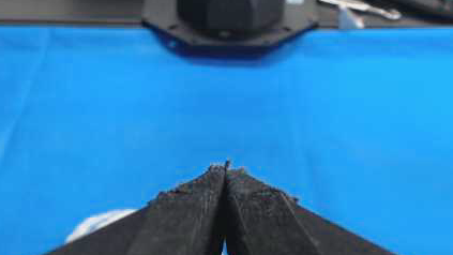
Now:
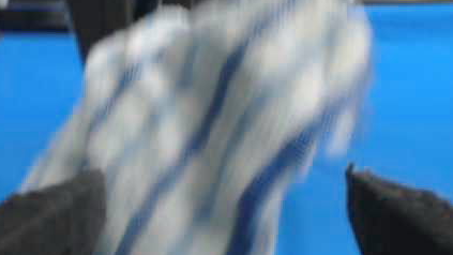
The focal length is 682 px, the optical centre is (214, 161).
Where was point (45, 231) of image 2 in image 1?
on the gripper
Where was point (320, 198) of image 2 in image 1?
[345, 167]
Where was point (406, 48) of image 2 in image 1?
[421, 62]
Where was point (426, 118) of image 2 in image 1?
[439, 112]
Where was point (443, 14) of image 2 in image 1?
out of view
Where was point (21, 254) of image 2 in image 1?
on the gripper
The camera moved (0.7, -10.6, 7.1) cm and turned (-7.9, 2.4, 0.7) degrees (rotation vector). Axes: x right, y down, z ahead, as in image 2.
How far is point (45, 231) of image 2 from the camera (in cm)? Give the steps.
Same point in image 1: it moves with the camera, so can't triangulate
Depth ≈ 12.6 cm
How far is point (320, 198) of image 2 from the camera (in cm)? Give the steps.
Same point in image 1: (345, 167)
Lens distortion: small
Corrected for the turn = (345, 167) rotated by (7.9, -2.4, -0.7) degrees = (316, 71)
Disparity in y = 71 - 198 = -127 px
Pixels from centre = 71 - 161 = -90 px
Depth = (focal length · move down - pixels from centre · move ahead) / disparity = (682 · (-10.6) - (-90) · 7.1) / (-127) = (-7229.2 - (-639)) / (-127) = -6590.2 / (-127) = 51.9 cm
